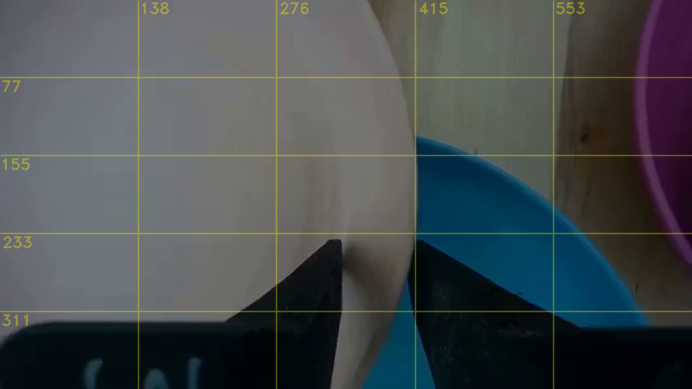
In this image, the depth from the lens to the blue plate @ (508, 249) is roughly 5.0 inches.
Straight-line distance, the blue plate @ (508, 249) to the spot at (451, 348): 2.6 inches.
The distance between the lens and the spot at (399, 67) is 5.8 inches.
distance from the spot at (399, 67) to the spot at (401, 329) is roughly 4.3 inches
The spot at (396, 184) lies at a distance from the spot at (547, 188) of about 3.0 inches.
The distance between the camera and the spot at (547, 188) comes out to 5.4 inches.
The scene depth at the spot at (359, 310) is 4.1 inches.
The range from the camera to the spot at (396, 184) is 3.8 inches.
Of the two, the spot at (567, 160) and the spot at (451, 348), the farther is the spot at (567, 160).
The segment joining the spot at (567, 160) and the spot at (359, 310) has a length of 4.0 inches.
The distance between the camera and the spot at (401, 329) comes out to 5.5 inches.
